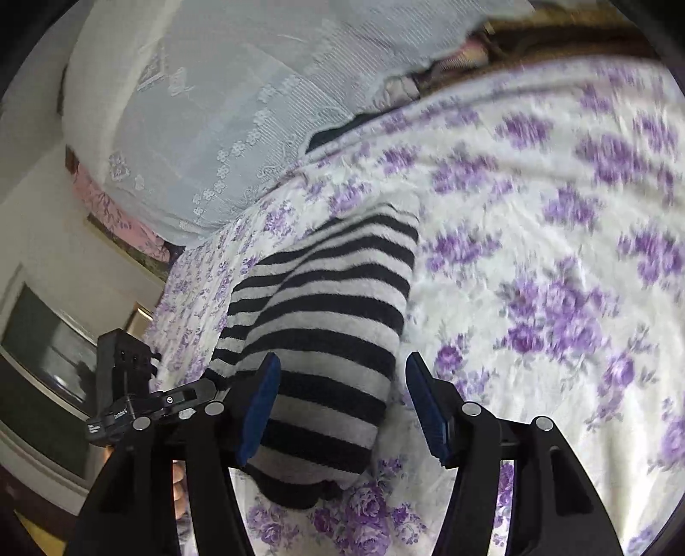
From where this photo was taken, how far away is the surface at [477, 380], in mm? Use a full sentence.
In this image, the depth of the surface at [477, 380] is roughly 121 mm.
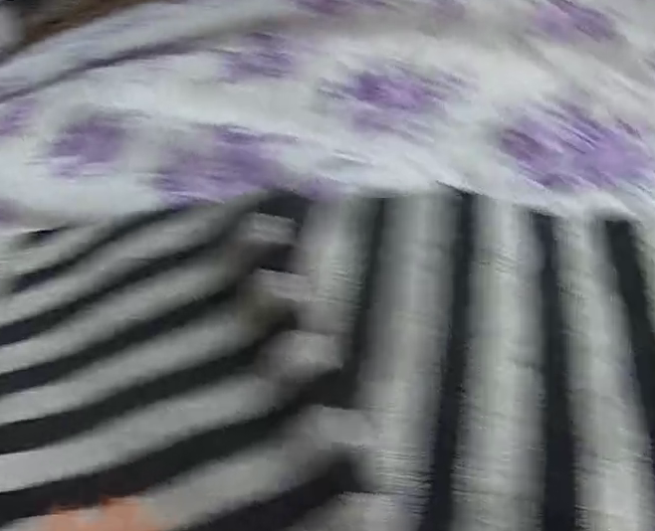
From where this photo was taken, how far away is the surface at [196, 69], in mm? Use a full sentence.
In this image, the depth of the surface at [196, 69] is roughly 316 mm.
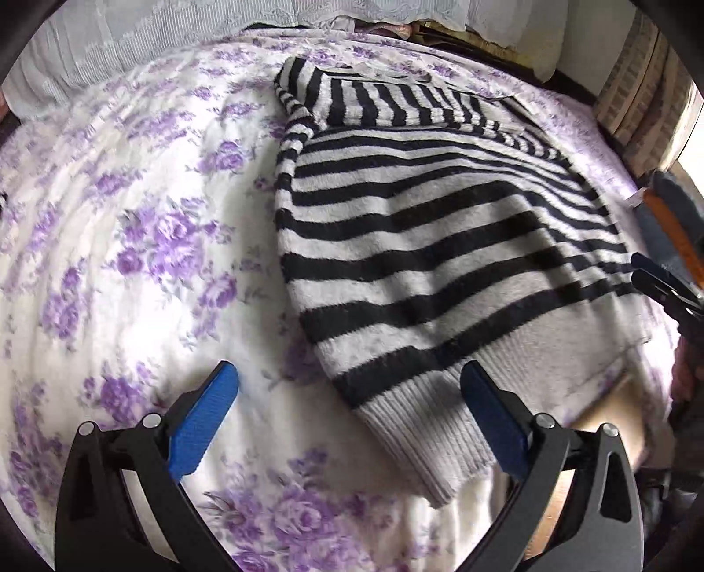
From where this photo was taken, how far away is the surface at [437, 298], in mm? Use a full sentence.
In this image, the depth of the surface at [437, 298] is roughly 133 mm.
